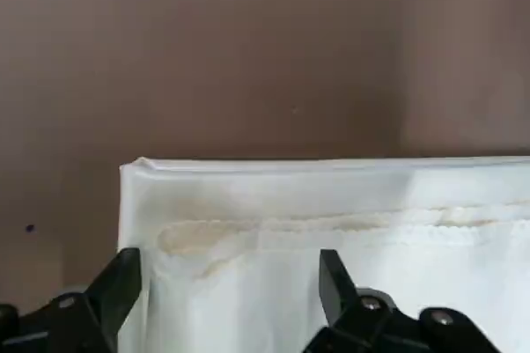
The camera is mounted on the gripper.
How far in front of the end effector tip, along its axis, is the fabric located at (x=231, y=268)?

7 millimeters.

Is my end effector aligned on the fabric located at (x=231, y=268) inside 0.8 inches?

Yep.

